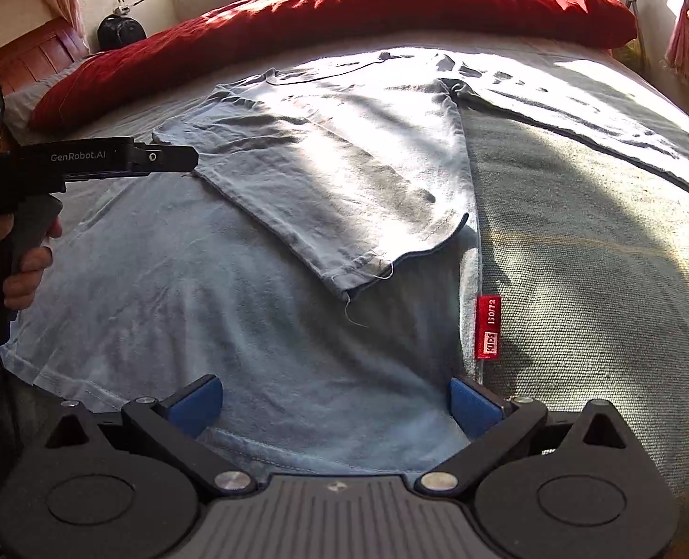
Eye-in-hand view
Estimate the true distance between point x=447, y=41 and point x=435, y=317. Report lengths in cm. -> 58.8 centimeters
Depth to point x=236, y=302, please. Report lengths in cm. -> 17.7 centimeters
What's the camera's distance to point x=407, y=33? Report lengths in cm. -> 57.2 centimeters
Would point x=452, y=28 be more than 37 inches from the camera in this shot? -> no
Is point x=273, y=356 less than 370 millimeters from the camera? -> yes
